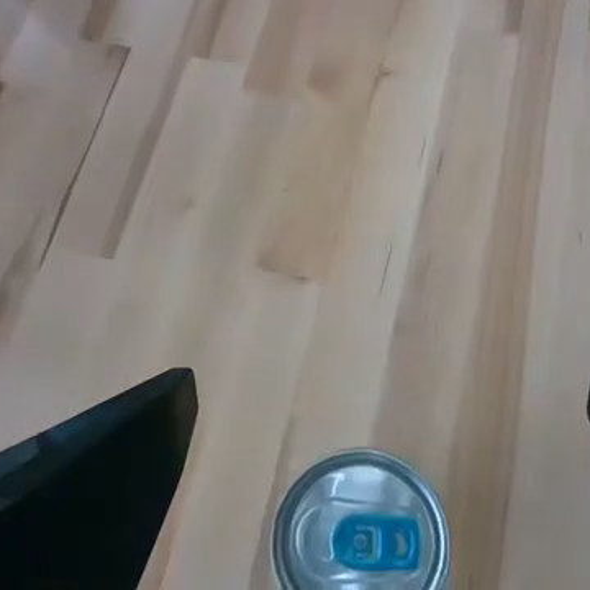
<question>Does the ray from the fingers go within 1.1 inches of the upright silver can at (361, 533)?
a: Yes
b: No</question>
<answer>b</answer>
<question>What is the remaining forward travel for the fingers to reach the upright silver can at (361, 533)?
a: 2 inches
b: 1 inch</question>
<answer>b</answer>
